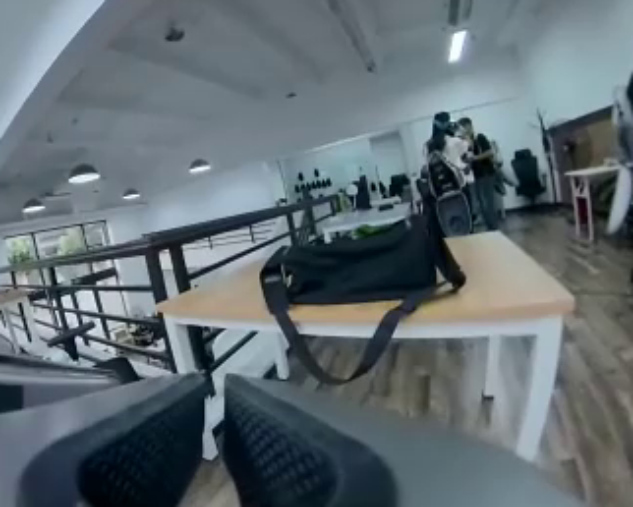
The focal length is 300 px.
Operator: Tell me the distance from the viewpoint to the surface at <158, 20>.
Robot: About 8.3 ft
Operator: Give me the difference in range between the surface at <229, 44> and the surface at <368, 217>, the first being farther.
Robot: About 1.8 ft
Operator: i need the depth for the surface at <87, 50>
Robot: About 3.5 ft
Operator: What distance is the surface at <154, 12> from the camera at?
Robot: About 7.8 ft
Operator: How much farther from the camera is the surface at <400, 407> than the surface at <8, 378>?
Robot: About 4.4 ft
